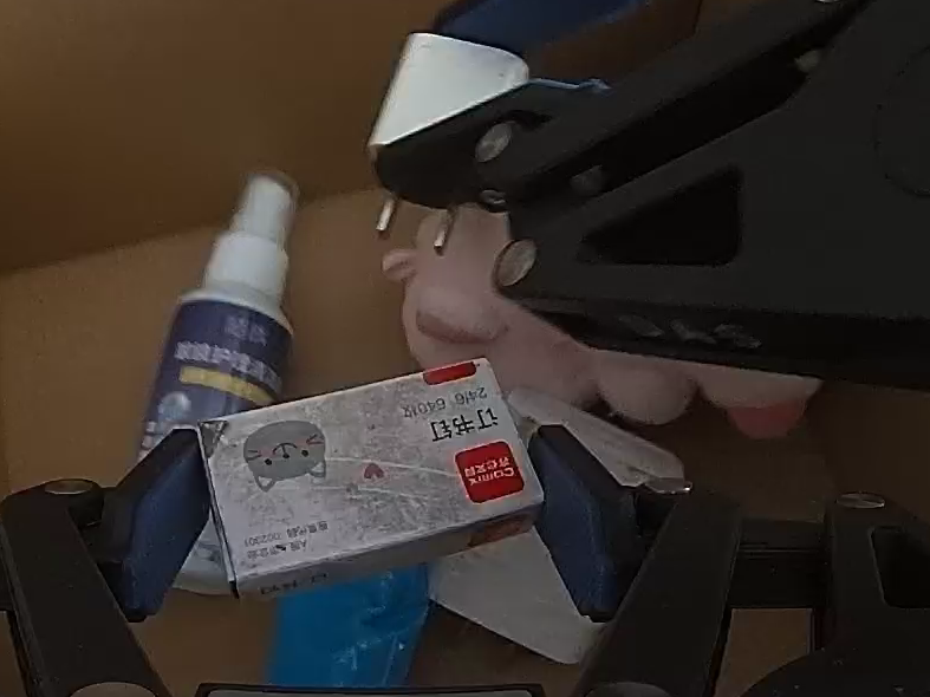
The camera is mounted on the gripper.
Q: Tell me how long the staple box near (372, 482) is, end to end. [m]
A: Approximately 0.051 m.
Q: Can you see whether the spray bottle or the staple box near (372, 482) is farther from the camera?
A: The spray bottle.
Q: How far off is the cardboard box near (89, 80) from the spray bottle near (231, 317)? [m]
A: Approximately 0.071 m.
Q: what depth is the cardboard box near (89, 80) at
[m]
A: Approximately 0.214 m.
